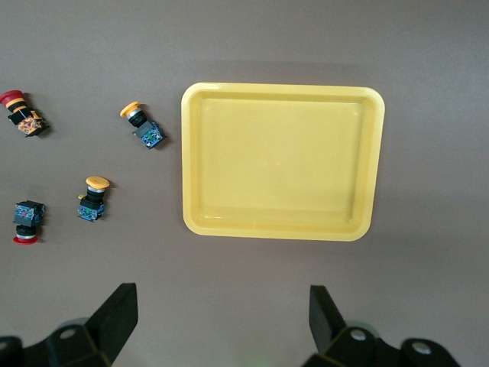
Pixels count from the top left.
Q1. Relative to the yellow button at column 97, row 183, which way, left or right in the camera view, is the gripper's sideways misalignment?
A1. right

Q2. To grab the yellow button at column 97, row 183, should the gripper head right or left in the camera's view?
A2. left

